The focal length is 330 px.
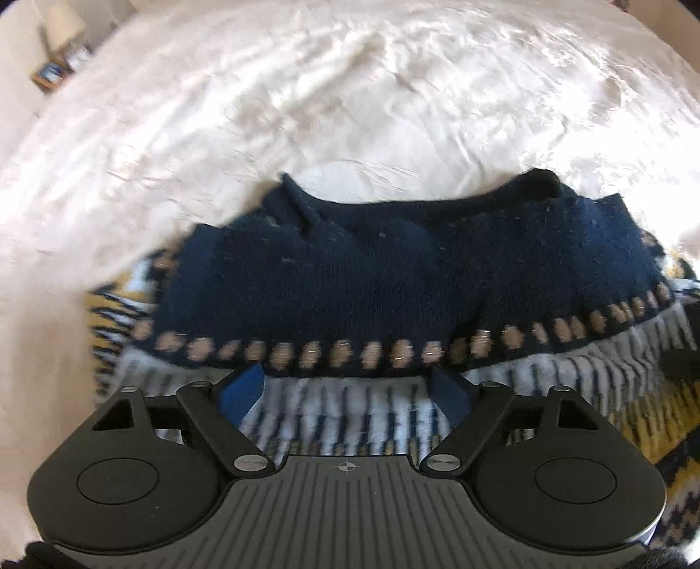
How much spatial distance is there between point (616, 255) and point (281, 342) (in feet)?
0.624

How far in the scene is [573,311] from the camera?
133 mm

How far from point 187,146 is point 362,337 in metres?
0.232

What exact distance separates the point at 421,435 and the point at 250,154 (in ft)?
0.713

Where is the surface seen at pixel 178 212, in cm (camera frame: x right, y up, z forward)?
(-11.9, 5.8, 20.4)

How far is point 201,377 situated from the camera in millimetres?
142

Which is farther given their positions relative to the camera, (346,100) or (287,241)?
(346,100)

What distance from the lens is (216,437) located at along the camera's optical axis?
0.224 ft

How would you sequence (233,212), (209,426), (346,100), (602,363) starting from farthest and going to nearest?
(346,100)
(233,212)
(602,363)
(209,426)

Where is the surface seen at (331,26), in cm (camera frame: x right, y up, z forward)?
(-2.1, 36.4, 33.3)

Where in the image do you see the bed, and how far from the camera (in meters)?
(350, 88), 0.245 meters

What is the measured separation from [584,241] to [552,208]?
0.026m

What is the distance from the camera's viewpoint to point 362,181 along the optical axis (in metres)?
0.197

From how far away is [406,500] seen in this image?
2.04 inches

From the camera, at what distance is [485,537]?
0.041m

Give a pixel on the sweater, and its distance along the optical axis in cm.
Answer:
[394, 280], 14.8 cm

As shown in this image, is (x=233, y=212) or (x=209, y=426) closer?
(x=209, y=426)

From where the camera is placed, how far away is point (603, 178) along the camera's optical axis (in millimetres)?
179

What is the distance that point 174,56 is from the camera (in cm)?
37.1
